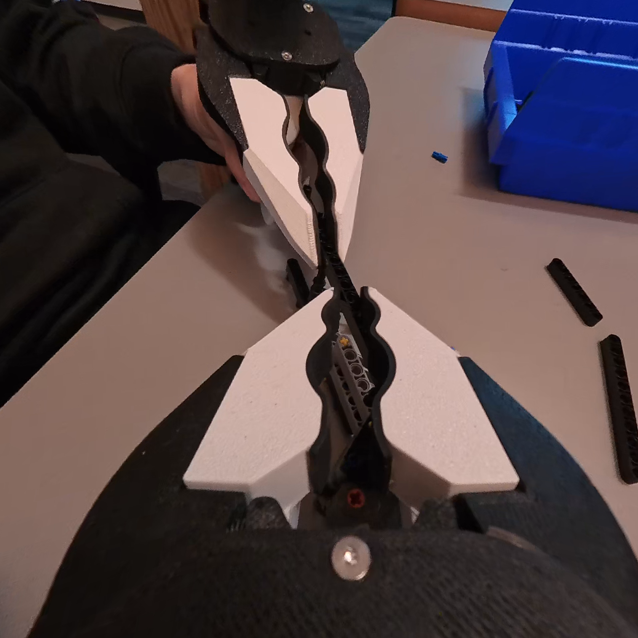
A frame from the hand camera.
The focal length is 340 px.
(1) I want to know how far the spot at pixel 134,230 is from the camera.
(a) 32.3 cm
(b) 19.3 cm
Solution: a
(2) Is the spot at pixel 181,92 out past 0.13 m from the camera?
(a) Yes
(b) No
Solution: a
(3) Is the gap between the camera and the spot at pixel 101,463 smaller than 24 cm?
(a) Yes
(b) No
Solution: a
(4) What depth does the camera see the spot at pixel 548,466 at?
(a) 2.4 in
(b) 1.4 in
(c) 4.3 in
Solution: a
